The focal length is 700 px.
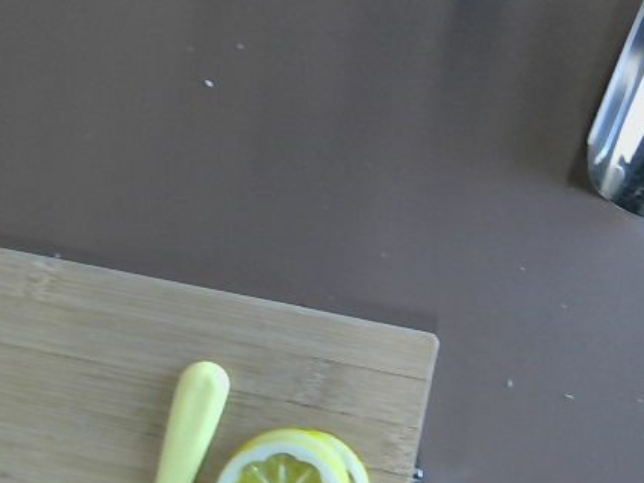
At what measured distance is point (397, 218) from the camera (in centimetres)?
33.5

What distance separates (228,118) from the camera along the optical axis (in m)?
0.342

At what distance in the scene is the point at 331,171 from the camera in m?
0.337

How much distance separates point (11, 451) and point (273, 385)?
123 millimetres

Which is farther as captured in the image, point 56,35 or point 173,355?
point 56,35

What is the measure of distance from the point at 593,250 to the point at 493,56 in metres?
0.105

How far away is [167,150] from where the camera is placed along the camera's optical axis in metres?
0.344

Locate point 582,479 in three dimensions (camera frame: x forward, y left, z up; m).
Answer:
(0.327, -0.124, -0.114)

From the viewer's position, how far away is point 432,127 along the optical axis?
334 millimetres

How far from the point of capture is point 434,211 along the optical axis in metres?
0.333

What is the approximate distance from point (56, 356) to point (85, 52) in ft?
0.478

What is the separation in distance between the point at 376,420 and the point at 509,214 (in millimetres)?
115

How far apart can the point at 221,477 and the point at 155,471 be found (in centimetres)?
3.5

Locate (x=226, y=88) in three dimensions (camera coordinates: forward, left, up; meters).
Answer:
(0.342, 0.046, 0.074)

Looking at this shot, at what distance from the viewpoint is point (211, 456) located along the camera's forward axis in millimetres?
320

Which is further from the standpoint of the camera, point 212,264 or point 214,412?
point 212,264

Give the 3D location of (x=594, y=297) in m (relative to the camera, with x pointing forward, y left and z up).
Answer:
(0.327, -0.130, -0.027)

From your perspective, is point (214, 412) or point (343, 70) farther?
point (343, 70)

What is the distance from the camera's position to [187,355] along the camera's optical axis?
1.065 ft

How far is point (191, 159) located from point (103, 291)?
2.91 inches

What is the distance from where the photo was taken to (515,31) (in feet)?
1.086
